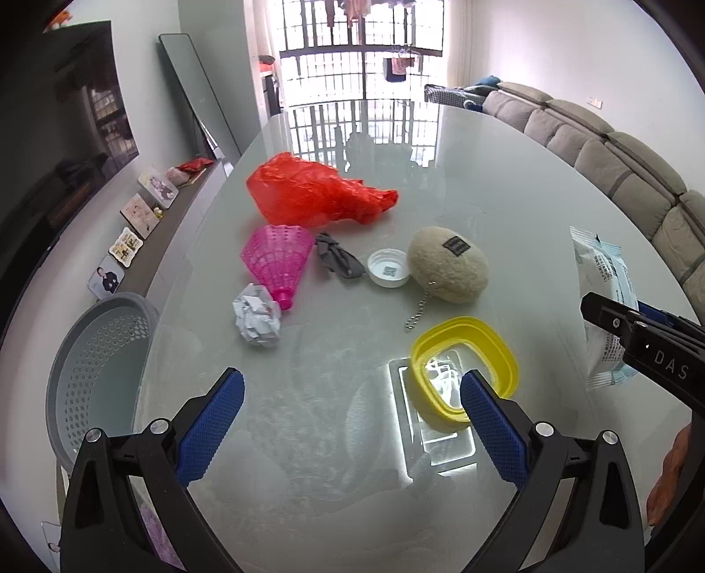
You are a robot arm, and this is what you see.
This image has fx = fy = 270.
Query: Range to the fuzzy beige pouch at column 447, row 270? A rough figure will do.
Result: I'd estimate 0.19 meters.
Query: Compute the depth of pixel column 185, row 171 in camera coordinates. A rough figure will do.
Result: Maybe 1.28 meters.
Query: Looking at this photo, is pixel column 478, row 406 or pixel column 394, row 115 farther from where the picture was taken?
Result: Farther: pixel column 394, row 115
